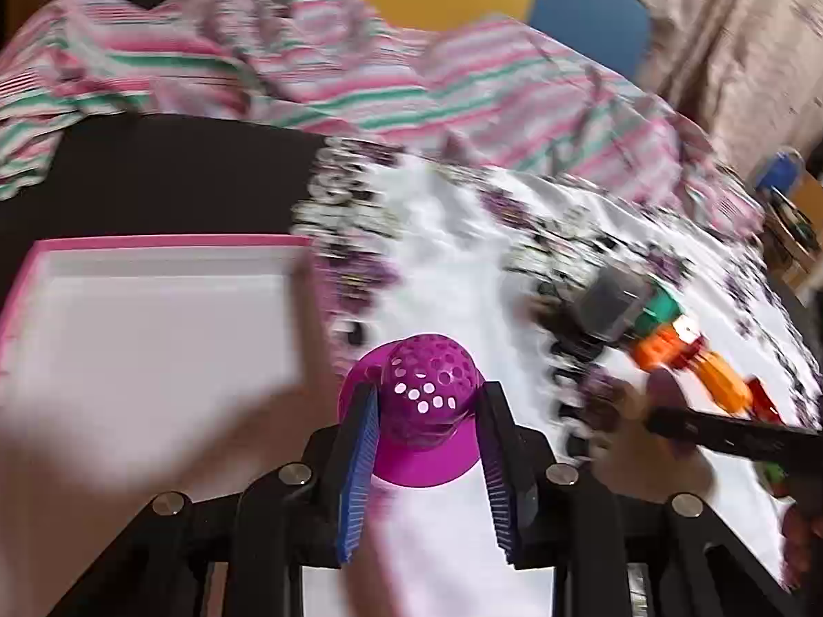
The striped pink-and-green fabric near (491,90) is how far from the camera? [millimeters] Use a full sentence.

The distance between the lens and the striped pink-and-green fabric near (491,90) is 655 mm.

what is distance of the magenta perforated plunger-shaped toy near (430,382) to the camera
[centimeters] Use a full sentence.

From the lens, the magenta perforated plunger-shaped toy near (430,382) is about 12.0 cm away.

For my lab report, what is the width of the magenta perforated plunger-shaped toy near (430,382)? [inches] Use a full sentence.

The physical width of the magenta perforated plunger-shaped toy near (430,382) comes out to 1.1 in.

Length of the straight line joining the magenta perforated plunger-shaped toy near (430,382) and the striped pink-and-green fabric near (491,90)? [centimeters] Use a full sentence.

The 3D distance between the magenta perforated plunger-shaped toy near (430,382) and the striped pink-and-green fabric near (491,90) comes to 64.7 cm.

